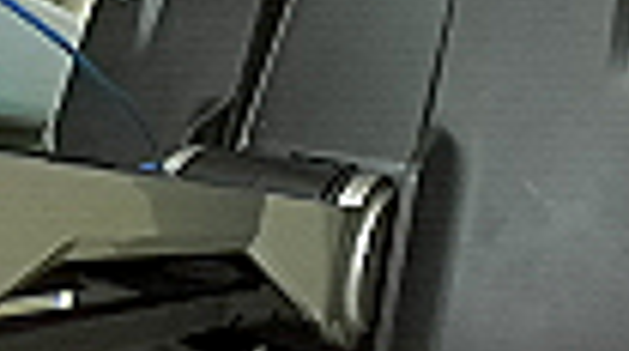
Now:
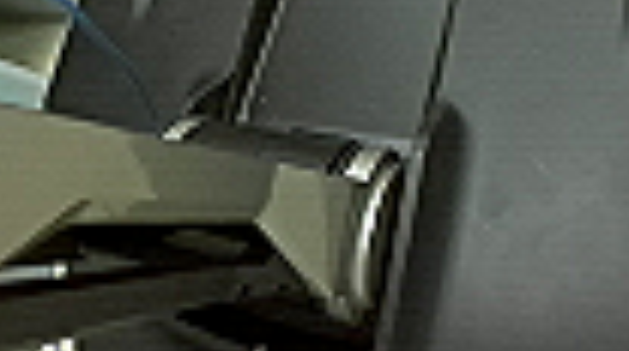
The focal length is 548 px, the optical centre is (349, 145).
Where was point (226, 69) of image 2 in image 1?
[226, 96]
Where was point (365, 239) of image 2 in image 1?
[359, 263]
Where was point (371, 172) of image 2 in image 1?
[365, 196]
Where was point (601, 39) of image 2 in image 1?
[590, 64]
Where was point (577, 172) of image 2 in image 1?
[569, 195]
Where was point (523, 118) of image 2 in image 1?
[514, 142]
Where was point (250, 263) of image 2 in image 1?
[245, 290]
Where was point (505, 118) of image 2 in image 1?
[497, 142]
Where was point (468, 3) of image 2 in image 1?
[460, 29]
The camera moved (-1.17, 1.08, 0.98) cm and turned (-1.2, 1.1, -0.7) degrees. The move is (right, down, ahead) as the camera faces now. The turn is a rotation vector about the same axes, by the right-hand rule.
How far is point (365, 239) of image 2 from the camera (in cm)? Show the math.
Match in image 1: (359, 263)
Lens distortion: small
Corrected for the turn = (359, 263) rotated by (1.2, -1.1, 0.7) degrees = (347, 251)
Parallax in x = 347 - 365 = -18 px
Pixels from centre = 347 - 349 = -2 px
Depth = (focal length * move right - pixels from centre * move ahead) / parallax = (548 * (-1.17) - (-2) * 0.98) / (-18) = (-641.16 - (-1.96)) / (-18) = -639.2 / (-18) = 35.5 cm
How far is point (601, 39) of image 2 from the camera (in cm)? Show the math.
Match in image 1: (590, 64)
Lens distortion: small
Corrected for the turn = (590, 64) rotated by (1.2, -1.1, 0.7) degrees = (579, 56)
Parallax in x = 579 - 601 = -22 px
Pixels from centre = 579 - 349 = 230 px
Depth = (focal length * move right - pixels from centre * move ahead) / parallax = (548 * (-1.17) - 230 * 0.98) / (-22) = (-641.16 - 225.4) / (-22) = -866.56 / (-22) = 39.4 cm
